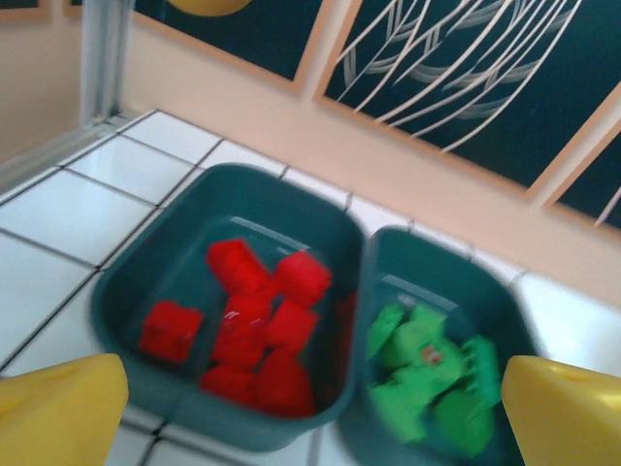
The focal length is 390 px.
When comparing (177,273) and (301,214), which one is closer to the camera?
(177,273)

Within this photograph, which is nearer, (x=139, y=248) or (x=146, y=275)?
(x=139, y=248)

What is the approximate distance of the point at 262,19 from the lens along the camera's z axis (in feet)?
1.50

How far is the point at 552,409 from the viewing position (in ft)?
0.25

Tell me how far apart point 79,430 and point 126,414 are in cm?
17.9

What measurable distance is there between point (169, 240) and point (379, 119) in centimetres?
32.4

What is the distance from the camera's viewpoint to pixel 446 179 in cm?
53.1

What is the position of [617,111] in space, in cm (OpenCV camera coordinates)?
(36.7, -14.7, 45.1)

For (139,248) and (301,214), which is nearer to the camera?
(139,248)

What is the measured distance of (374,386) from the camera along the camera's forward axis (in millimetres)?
272

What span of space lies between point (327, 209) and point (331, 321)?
116 millimetres

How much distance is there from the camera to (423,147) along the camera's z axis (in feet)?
1.68

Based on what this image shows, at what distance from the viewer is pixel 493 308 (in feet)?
1.31

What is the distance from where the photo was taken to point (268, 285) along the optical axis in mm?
325

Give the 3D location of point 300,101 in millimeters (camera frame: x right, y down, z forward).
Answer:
(-11, -176, 504)

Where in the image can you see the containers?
(280,195)

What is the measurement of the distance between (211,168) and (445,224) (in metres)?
0.37

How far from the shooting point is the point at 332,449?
26.2cm
